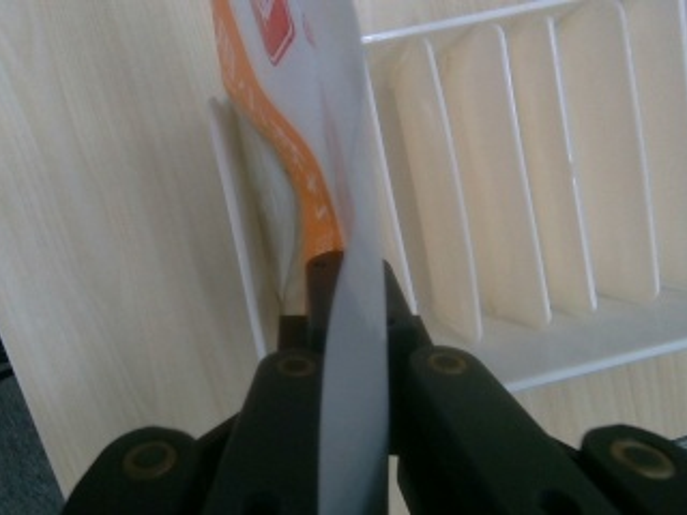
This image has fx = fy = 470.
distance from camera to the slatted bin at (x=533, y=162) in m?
0.211 m
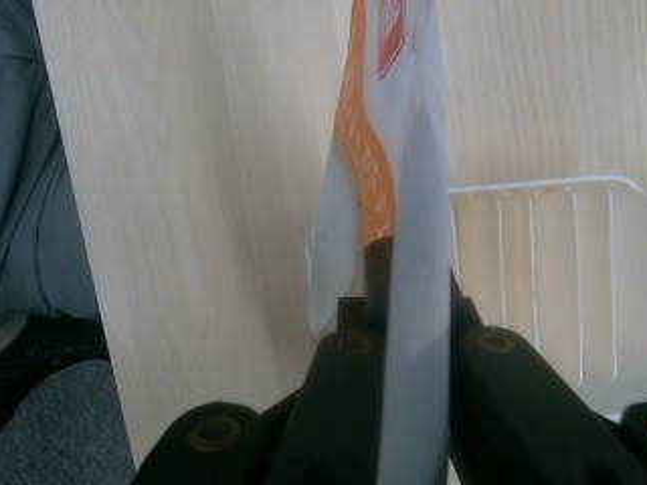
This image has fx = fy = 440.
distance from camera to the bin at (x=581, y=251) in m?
0.265 m
